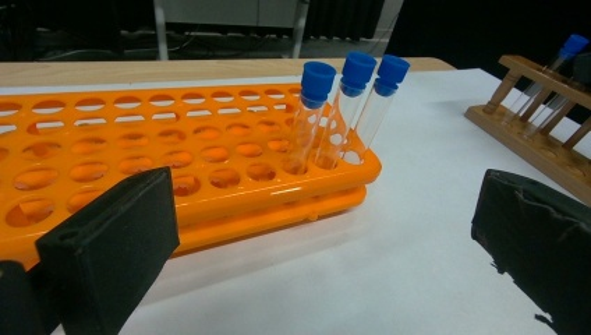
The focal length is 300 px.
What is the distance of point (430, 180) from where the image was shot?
0.288m

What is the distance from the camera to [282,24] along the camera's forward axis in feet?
5.689

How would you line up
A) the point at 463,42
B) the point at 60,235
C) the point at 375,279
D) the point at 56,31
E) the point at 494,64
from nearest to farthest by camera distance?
the point at 60,235
the point at 375,279
the point at 494,64
the point at 463,42
the point at 56,31

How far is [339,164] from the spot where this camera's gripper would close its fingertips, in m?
0.094

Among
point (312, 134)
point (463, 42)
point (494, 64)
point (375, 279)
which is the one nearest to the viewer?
point (312, 134)

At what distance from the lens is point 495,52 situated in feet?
3.470

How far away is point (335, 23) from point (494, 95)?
218.5cm

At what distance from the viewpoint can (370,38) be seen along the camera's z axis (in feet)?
8.463

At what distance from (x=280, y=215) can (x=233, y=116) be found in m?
0.082

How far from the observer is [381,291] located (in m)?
0.192

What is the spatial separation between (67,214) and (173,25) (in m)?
2.053

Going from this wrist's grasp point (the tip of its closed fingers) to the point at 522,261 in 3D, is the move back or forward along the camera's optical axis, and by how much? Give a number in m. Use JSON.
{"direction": "back", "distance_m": 0.044}

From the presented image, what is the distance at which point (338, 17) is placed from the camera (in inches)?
90.04

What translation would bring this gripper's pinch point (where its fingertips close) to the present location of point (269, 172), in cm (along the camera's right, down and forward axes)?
(-2.6, -0.4, 7.7)

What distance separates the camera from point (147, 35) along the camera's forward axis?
1.877 m

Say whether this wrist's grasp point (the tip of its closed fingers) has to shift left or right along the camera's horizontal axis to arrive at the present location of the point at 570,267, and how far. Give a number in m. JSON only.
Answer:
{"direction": "right", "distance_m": 0.043}

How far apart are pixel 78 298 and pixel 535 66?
0.449 m

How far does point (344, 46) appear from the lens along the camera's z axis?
2385 mm

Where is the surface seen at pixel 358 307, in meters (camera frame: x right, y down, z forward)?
(0.039, 0.084, 0.181)

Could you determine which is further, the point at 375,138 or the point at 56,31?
the point at 56,31

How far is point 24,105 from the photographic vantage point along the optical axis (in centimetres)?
18.9

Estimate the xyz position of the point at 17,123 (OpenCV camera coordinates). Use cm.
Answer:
(-16.4, -2.6, 17.8)

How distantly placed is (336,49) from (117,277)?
2.442 m

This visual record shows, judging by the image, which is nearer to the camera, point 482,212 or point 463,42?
point 482,212

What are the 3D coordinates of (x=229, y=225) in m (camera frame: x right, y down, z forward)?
(-0.039, 0.035, 0.182)

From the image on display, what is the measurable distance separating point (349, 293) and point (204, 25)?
2109 mm

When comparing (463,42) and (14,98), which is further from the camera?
(463,42)
